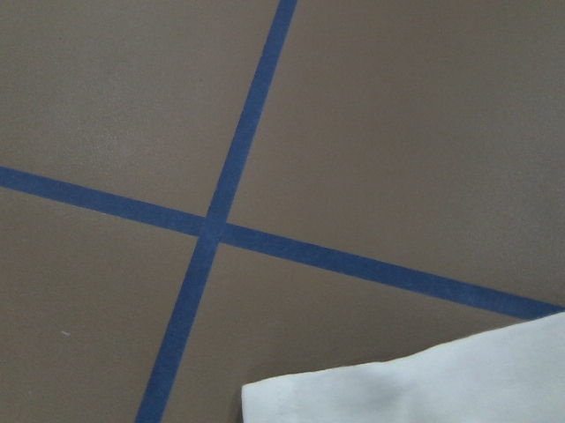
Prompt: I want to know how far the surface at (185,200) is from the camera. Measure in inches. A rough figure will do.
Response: 8 inches.

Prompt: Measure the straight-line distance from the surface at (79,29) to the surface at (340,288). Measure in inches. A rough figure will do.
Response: 8 inches.

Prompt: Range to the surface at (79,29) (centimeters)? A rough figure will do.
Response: 23 centimeters.

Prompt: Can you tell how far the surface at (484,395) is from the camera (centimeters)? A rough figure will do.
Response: 16 centimeters.

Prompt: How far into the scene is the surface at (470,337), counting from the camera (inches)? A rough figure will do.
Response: 7 inches.

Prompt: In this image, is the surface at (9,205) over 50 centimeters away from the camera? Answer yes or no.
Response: No.

